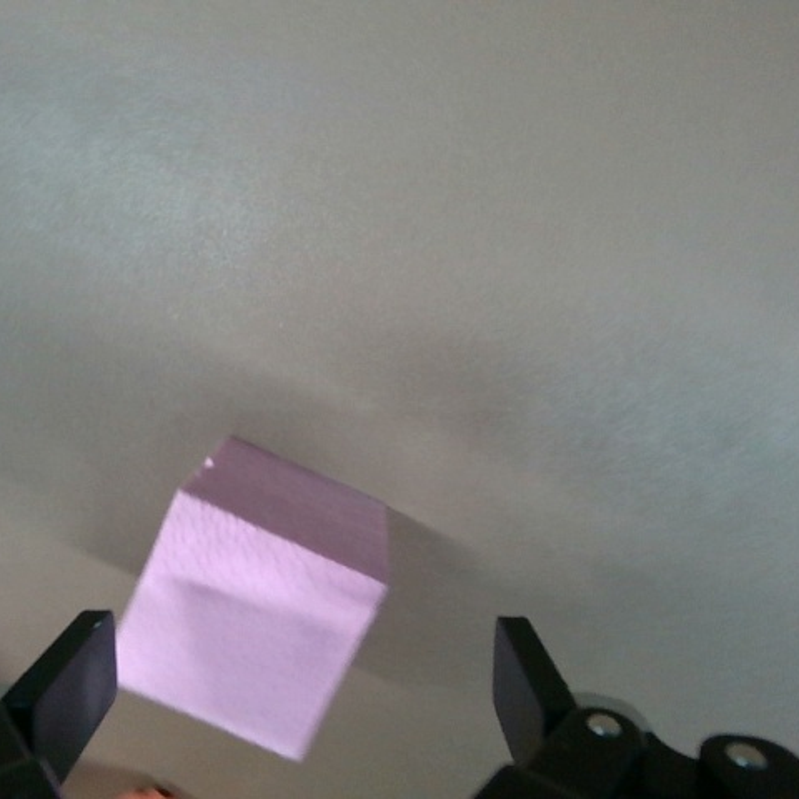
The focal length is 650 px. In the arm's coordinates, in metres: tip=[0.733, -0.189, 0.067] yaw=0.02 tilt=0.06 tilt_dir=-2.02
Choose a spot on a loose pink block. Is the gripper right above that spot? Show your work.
Loose pink block: pixel (257, 620)
Going straight down, the gripper lands at: (308, 633)
Gap right in the image: about -0.013 m
Gap up in the image: about 0.003 m
Image right, in the arm's axes = (cos(yaw), sin(yaw)) = (cos(0.02), sin(0.02)) = (1.000, 0.020)
Image up, in the arm's axes = (-sin(yaw), cos(yaw)) = (-0.020, 1.000)
Move = gap right * image right + gap up * image up = -0.013 * (1.000, 0.020) + 0.003 * (-0.020, 1.000) = (-0.013, 0.003) m
Goal = tip + move = (0.733, -0.189) + (-0.013, 0.003) = (0.720, -0.186) m
Length of the move = sqrt((-0.013)^2 + 0.003^2) = 0.013 m
Lined up (within 0.02 m)? 0.013 < 0.02, so yes
